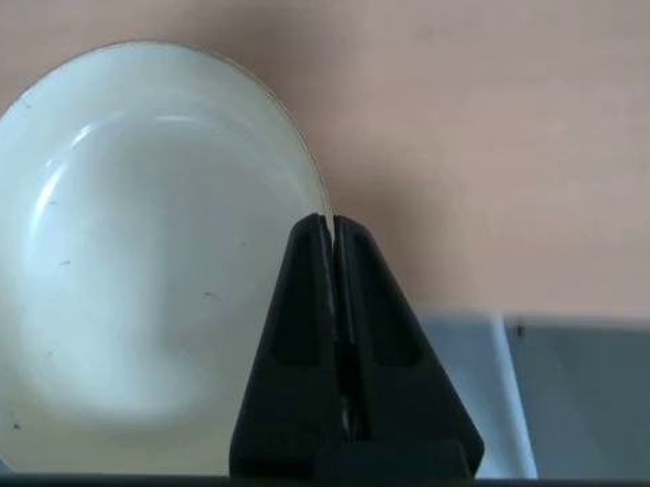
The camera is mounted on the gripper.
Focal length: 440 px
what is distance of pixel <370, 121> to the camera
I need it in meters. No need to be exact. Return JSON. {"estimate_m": 0.21}
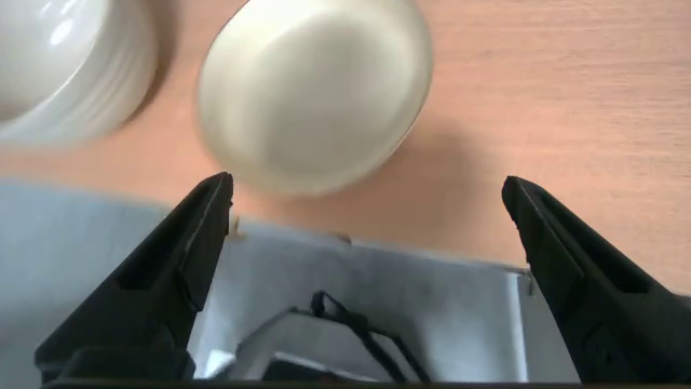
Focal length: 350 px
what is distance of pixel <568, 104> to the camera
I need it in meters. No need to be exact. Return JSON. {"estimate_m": 0.20}
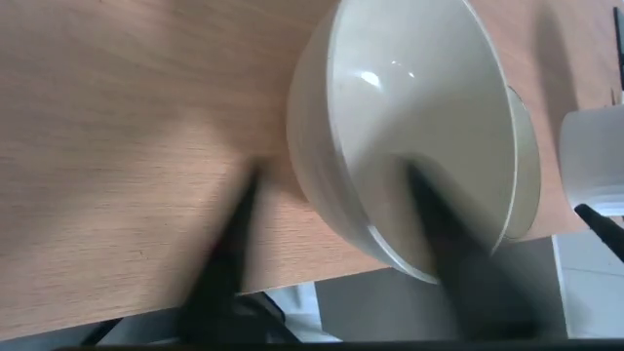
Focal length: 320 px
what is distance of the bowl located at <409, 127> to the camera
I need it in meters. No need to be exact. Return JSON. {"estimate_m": 0.21}
